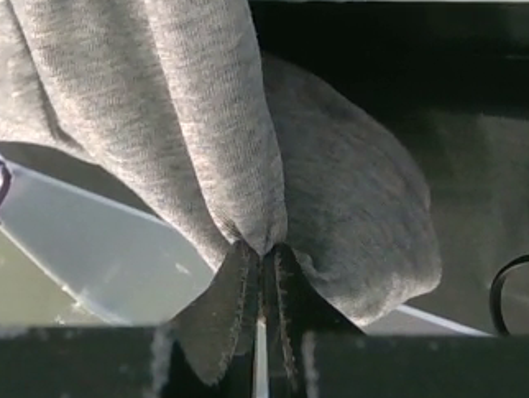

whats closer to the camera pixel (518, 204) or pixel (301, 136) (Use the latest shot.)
pixel (301, 136)
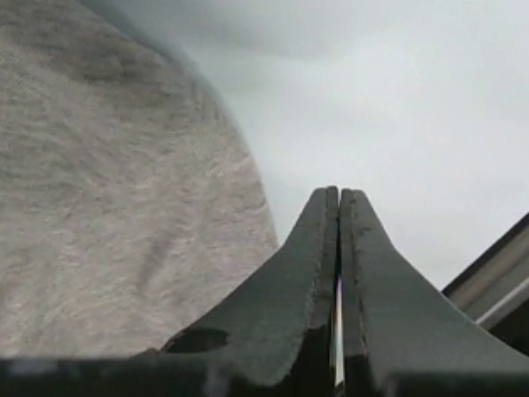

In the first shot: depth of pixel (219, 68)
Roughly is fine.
about 15 centimeters
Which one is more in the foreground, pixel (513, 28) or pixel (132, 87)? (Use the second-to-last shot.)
pixel (513, 28)
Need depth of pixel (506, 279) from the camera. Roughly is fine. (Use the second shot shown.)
about 27 centimeters
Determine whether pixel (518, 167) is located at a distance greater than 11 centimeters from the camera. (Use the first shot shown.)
yep
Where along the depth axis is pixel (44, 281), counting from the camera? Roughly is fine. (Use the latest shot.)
about 23 centimeters
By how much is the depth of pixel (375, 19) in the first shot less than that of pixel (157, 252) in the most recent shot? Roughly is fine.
3 centimeters
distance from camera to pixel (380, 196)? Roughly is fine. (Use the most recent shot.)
about 23 centimeters
